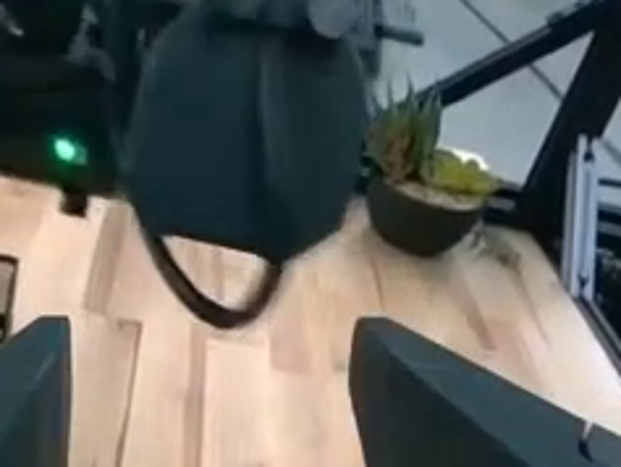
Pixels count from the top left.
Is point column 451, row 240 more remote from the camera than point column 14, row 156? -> Yes.
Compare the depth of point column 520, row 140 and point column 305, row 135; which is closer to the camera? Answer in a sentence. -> Between point column 520, row 140 and point column 305, row 135, the lens is nearest to point column 305, row 135.
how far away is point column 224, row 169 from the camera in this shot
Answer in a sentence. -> Seen from the camera, point column 224, row 169 lies at a depth of 18.6 cm.
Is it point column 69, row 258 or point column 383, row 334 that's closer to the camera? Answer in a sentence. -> From the camera's viewpoint, the closer of point column 69, row 258 and point column 383, row 334 is point column 383, row 334.
